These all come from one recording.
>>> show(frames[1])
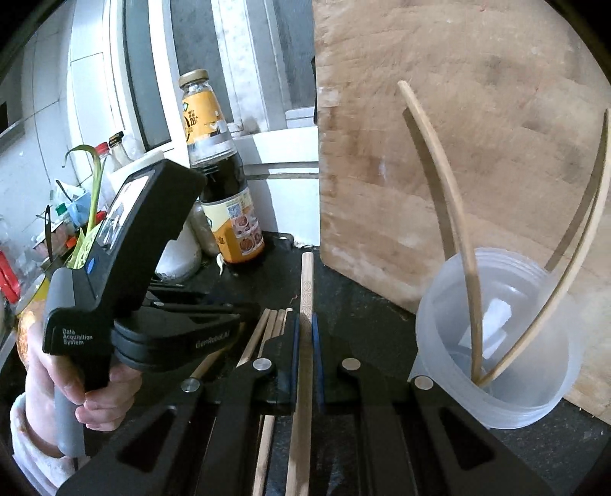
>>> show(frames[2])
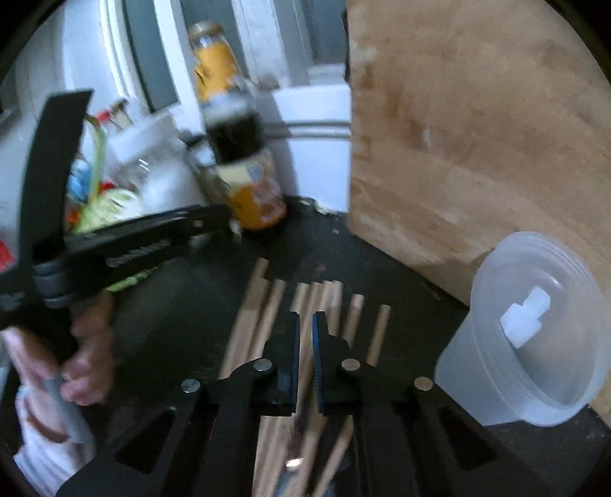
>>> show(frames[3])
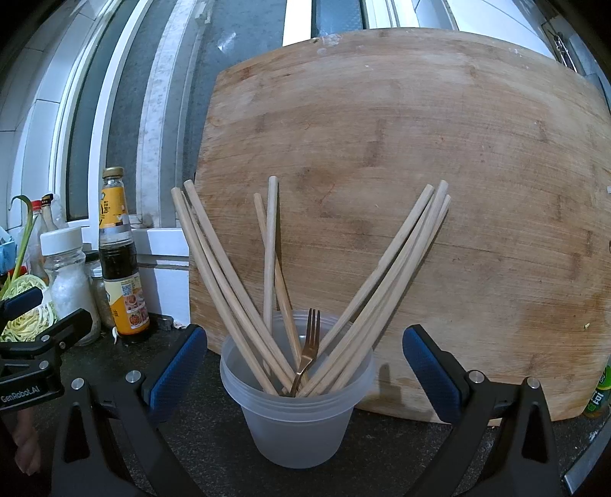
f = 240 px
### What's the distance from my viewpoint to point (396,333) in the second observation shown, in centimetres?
Around 16.6 centimeters

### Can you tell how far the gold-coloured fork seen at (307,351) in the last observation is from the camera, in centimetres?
Around 16.0 centimeters

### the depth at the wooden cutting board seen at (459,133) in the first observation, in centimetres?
Around 11.0 centimeters

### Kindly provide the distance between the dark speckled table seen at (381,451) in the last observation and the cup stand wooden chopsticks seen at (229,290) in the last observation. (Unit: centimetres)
Around 18.2 centimeters

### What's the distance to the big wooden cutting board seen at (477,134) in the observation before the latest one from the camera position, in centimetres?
Around 10.0 centimeters

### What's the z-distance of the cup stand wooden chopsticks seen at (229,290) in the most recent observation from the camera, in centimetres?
Around 15.1 centimeters

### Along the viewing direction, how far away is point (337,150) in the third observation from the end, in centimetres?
Around 19.4 centimeters

